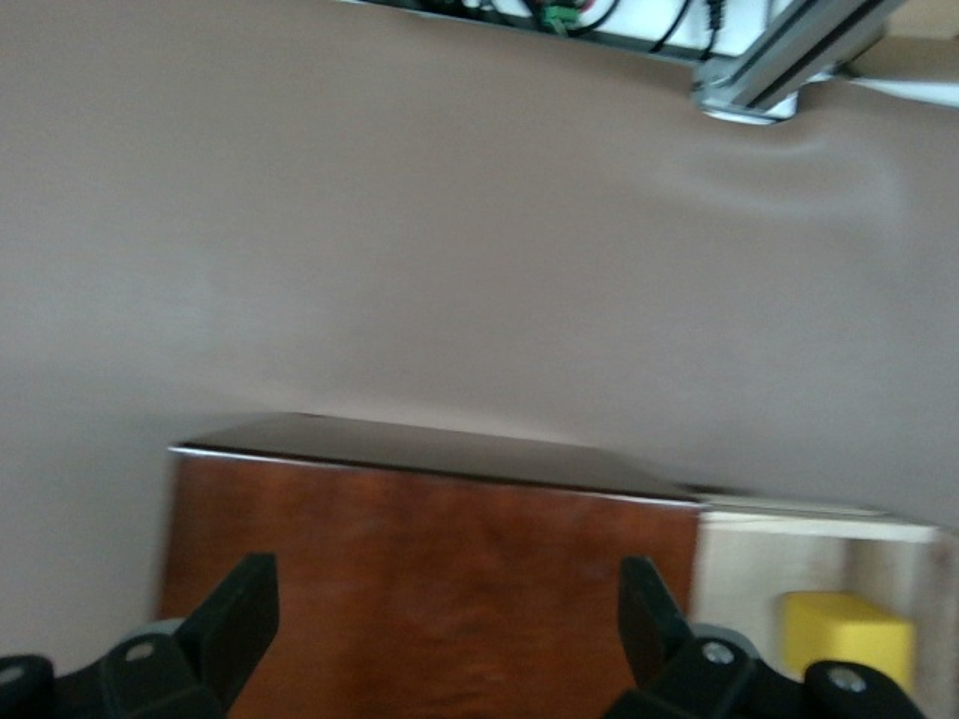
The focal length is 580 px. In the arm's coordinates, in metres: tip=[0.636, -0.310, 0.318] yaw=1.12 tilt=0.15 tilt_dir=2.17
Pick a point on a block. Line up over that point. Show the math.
Block: pixel (845, 637)
Going straight down, the gripper lands at: (445, 508)
Gap right in the image ≈ 0.245 m
Gap up in the image ≈ -0.099 m
Image right, in the arm's axes = (cos(yaw), sin(yaw)) = (cos(1.12), sin(1.12)) = (0.436, 0.900)
Image up, in the arm's axes = (-sin(yaw), cos(yaw)) = (-0.900, 0.436)
Move = gap right × image right + gap up × image up = 0.245 × (0.436, 0.900) + (-0.099) × (-0.900, 0.436) = (0.196, 0.177) m
New position = tip + move = (0.636, -0.310) + (0.196, 0.177) = (0.832, -0.133) m
Distance to move = √(0.196² + 0.177²) = 0.264 m
Lined up before the move (within 0.02 m)? 0.264 ≥ 0.02, so no
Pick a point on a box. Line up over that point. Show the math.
Box: pixel (435, 554)
Going straight down, the gripper lands at: (445, 508)
Gap right in the image ≈ -0.005 m
Gap up in the image ≈ -0.022 m
Image right, in the arm's axes = (cos(yaw), sin(yaw)) = (cos(1.12), sin(1.12)) = (0.436, 0.900)
Image up, in the arm's axes = (-sin(yaw), cos(yaw)) = (-0.900, 0.436)
Move = gap right × image right + gap up × image up = -0.005 × (0.436, 0.900) + (-0.022) × (-0.900, 0.436) = (0.018, -0.014) m
New position = tip + move = (0.636, -0.310) + (0.018, -0.014) = (0.654, -0.324) m
Distance to move = √(0.018² + (-0.014)²) = 0.023 m
Lined up before the move (within 0.02 m)? 0.023 ≥ 0.02, so no
